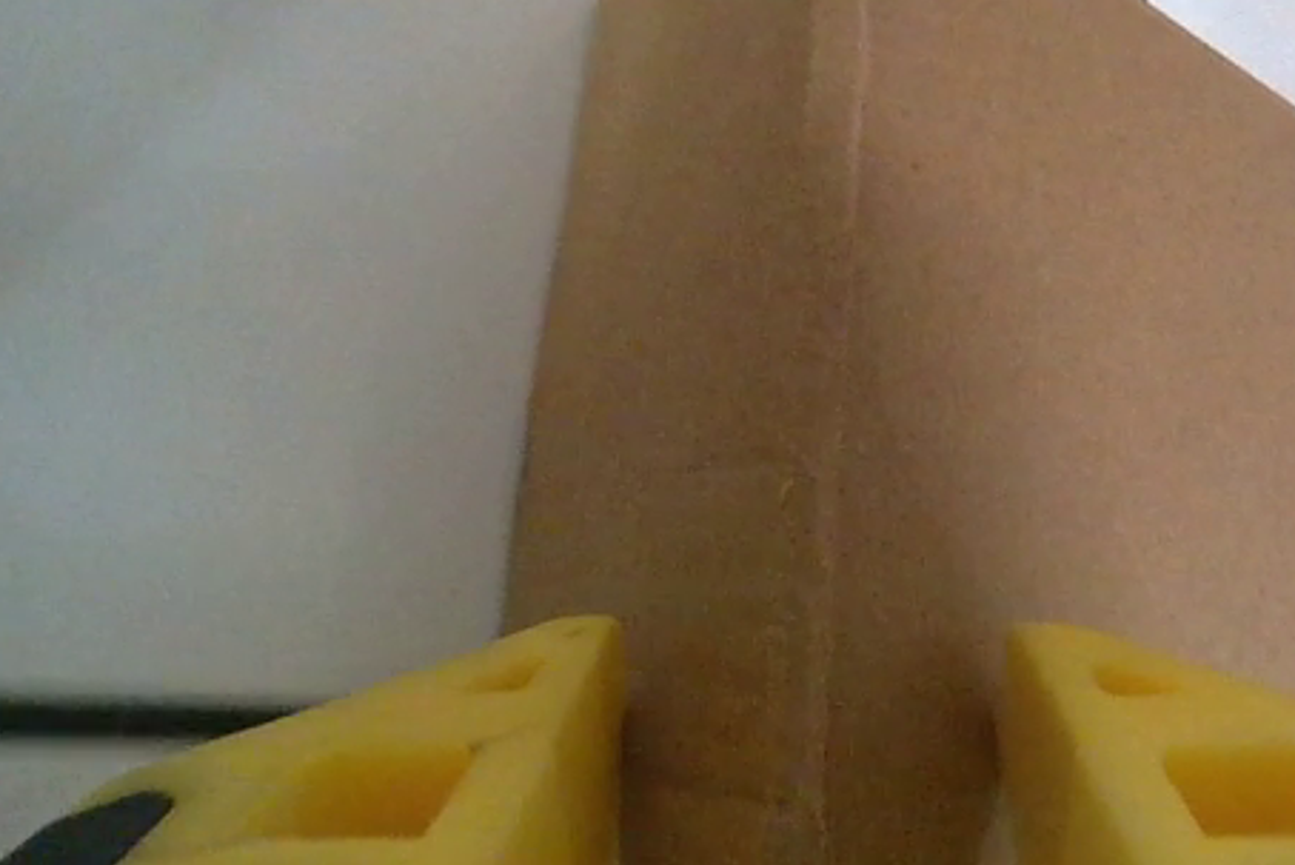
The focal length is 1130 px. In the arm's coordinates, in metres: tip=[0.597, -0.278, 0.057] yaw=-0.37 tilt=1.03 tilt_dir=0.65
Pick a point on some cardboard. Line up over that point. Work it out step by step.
Cardboard: pixel (976, 315)
Going straight down, the gripper lands at: (813, 677)
Gap right in the picture ~ 0.013 m
Gap up in the picture ~ 0.032 m
Picture right, in the arm's axes = (cos(yaw), sin(yaw)) = (cos(-0.37), sin(-0.37)) = (0.932, -0.362)
Picture up, in the arm's axes = (-sin(yaw), cos(yaw)) = (0.362, 0.932)
Move = gap right * picture right + gap up * picture up = 0.013 * (0.932, -0.362) + 0.032 * (0.362, 0.932) = (0.024, 0.025) m
Target = tip + move = (0.597, -0.278) + (0.024, 0.025) = (0.621, -0.253) m
Length of the move = sqrt(0.024**2 + 0.025**2) = 0.035 m
Lined up before the move (within 0.02 m)? 0.035 >= 0.02, so no
